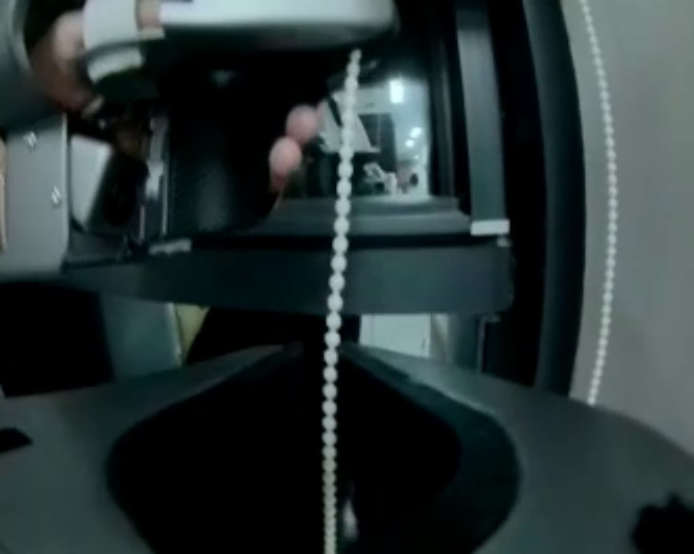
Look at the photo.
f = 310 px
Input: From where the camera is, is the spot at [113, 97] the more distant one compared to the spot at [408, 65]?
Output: no
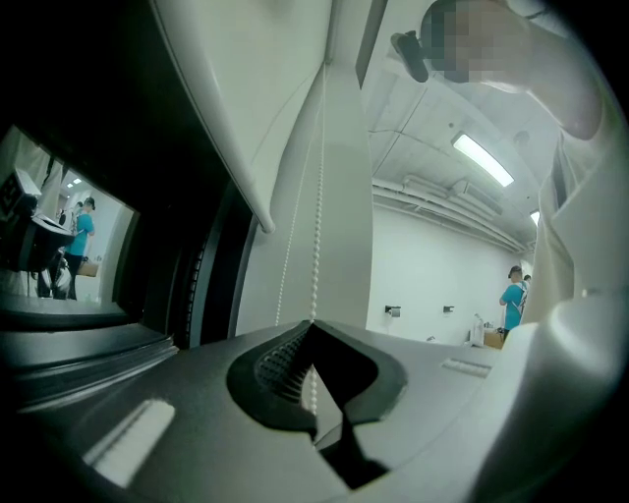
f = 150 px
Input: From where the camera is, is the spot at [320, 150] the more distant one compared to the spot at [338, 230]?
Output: yes
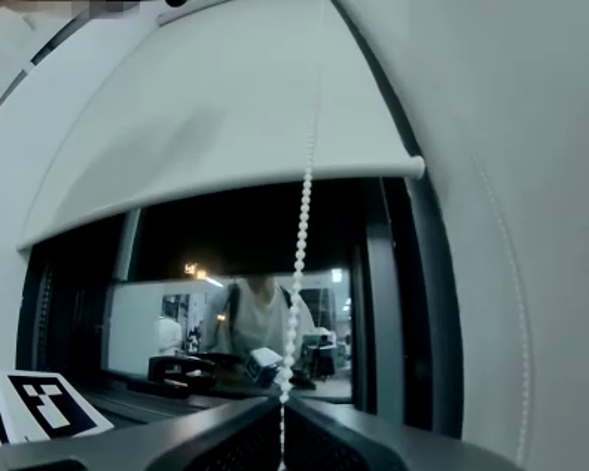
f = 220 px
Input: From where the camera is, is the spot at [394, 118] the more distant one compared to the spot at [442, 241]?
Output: yes
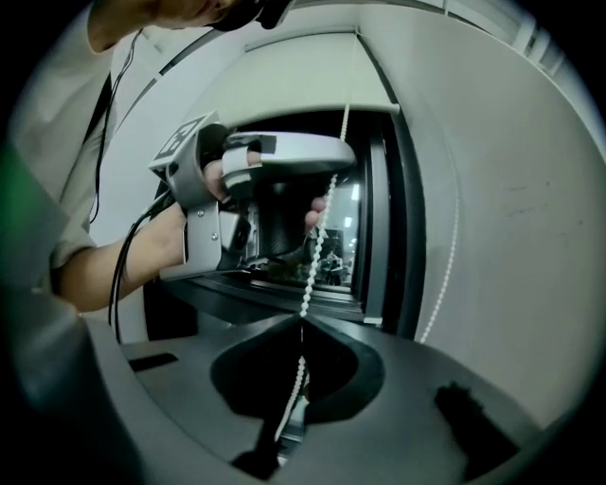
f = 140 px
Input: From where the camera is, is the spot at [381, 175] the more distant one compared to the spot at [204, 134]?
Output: yes
